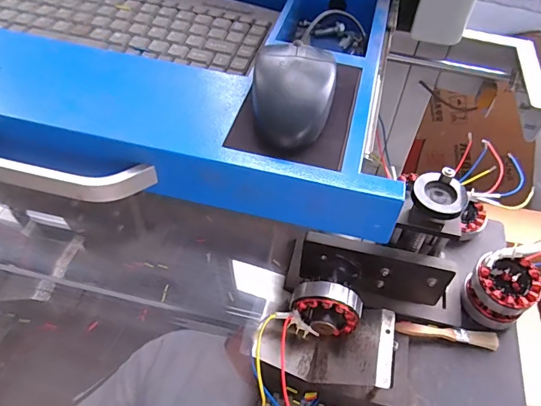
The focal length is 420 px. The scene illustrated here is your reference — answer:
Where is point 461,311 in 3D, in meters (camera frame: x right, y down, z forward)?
(0.280, 0.160, 0.601)

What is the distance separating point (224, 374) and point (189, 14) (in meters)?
0.42

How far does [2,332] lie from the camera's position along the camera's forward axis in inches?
21.74

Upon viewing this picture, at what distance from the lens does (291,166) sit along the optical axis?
0.28 meters

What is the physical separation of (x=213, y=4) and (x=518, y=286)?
55.1 centimetres

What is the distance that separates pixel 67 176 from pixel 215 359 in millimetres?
350

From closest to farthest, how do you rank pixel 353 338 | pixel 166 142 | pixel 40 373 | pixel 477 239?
pixel 166 142, pixel 353 338, pixel 40 373, pixel 477 239

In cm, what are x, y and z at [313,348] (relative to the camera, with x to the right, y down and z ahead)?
(5.7, 19.0, 54.8)

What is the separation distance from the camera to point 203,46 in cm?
40.3

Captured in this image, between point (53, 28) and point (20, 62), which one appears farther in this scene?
point (53, 28)

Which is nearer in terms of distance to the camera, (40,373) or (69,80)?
(69,80)

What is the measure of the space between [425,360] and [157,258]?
0.41m

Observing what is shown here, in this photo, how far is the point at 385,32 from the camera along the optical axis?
0.41 metres

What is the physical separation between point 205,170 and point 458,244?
1.820ft

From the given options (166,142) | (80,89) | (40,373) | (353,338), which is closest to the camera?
(166,142)

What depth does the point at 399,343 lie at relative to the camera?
1.850 feet

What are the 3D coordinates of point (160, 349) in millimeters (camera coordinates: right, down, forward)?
(-157, 211, 617)

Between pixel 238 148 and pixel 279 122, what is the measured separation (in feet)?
0.11

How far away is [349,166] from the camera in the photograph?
0.28 meters

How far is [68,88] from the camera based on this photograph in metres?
0.32

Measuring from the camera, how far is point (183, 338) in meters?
0.61

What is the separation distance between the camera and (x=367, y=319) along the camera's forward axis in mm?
545

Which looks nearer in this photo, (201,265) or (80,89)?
(80,89)
